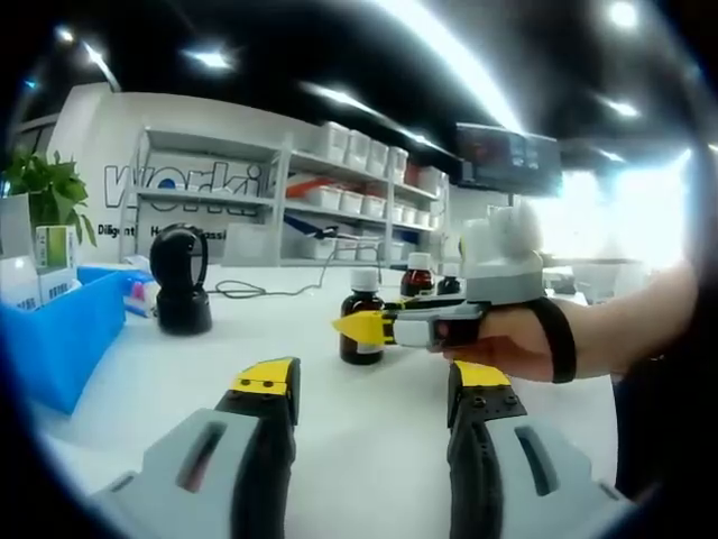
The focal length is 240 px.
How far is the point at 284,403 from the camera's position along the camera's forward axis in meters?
0.075

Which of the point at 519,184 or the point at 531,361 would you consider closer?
the point at 531,361

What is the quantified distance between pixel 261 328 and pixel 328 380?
6.58 inches

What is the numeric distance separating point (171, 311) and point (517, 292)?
1.282ft

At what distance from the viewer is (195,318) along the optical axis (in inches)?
10.28

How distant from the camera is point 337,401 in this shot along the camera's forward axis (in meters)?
0.183

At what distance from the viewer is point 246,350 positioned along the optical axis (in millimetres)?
249

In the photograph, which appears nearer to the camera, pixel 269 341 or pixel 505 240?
pixel 505 240

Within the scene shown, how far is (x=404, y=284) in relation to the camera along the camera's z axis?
33.9cm

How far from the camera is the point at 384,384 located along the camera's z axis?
217mm

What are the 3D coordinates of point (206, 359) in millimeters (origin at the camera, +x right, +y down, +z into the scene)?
(-176, 102, 206)

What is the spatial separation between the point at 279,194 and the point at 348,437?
2.294 metres

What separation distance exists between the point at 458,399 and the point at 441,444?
0.285 feet

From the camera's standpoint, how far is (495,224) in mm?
153

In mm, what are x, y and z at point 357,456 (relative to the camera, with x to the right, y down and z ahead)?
(-5, 124, 121)

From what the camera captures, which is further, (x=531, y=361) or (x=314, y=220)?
(x=314, y=220)

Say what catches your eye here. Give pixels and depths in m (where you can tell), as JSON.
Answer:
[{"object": "stand", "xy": [180, 281], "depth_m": 0.245}, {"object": "white cap", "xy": [365, 280], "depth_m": 0.253}, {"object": "white tabletop", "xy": [168, 371]}, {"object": "blue plastic bin", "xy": [67, 337]}]

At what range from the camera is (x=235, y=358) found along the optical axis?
0.225 meters
